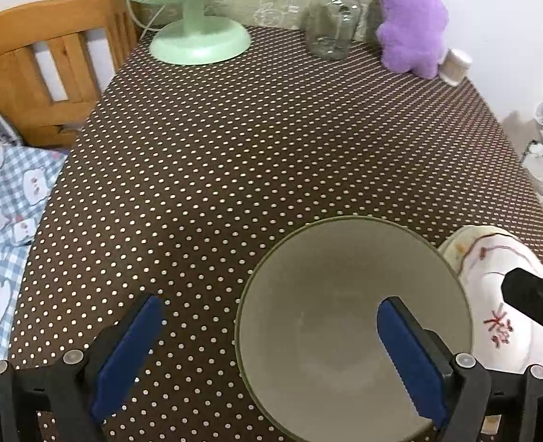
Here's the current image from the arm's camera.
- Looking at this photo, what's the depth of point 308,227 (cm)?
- 15.8 cm
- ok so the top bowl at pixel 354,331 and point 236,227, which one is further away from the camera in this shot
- point 236,227
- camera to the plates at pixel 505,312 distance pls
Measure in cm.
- 21.6 cm
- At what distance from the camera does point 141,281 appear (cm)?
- 22.7 cm
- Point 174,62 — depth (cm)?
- 38.4 cm
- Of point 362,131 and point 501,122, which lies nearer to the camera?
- point 362,131
